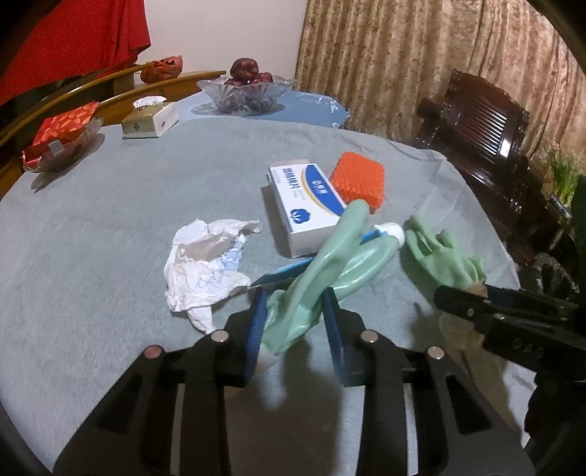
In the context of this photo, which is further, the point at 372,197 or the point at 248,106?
the point at 248,106

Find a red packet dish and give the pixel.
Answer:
(58, 143)

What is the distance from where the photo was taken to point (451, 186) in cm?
30.1

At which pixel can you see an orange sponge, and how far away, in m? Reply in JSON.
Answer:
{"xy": [360, 178], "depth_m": 0.269}

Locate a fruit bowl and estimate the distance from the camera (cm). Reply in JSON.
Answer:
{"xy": [245, 92], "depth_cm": 42.5}

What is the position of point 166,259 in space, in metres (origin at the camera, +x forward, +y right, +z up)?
(0.176, -0.114, -0.016)

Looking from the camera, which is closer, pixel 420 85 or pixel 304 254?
pixel 304 254

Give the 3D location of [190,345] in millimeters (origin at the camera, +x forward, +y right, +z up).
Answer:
(129, -71, -71)

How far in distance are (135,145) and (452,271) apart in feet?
1.774

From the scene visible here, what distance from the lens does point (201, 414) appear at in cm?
4.1

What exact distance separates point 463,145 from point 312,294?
1.805 m

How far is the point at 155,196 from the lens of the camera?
23.4 cm

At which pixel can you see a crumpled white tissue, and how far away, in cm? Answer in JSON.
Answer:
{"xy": [205, 263], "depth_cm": 15.4}

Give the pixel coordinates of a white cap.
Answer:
[392, 231]

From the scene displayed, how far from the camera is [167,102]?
0.367 metres

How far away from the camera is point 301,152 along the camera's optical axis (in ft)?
1.088

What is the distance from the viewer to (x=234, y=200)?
23.9 centimetres

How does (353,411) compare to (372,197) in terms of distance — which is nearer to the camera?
(353,411)

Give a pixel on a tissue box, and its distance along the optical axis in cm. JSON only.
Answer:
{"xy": [148, 117], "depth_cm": 33.8}

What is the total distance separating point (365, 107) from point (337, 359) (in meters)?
2.275

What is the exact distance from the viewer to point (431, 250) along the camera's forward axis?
7.04 inches

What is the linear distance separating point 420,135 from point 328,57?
143.9cm

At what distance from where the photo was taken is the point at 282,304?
0.363 feet
